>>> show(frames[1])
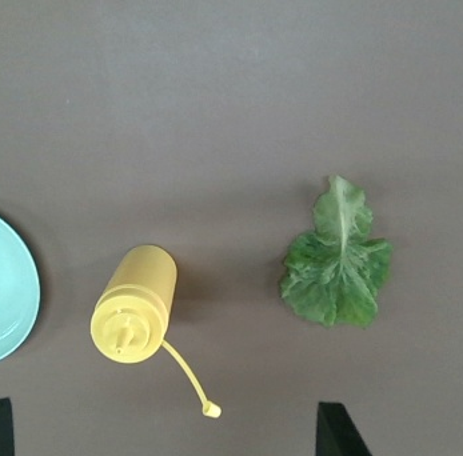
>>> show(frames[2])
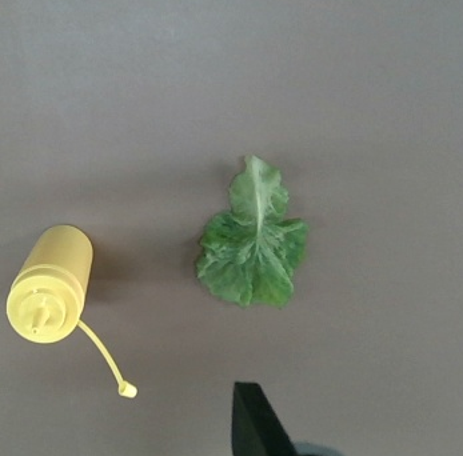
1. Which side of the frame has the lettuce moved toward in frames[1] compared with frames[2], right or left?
right
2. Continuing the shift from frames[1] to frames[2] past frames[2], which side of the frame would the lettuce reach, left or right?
left
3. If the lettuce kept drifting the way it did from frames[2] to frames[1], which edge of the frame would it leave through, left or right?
right
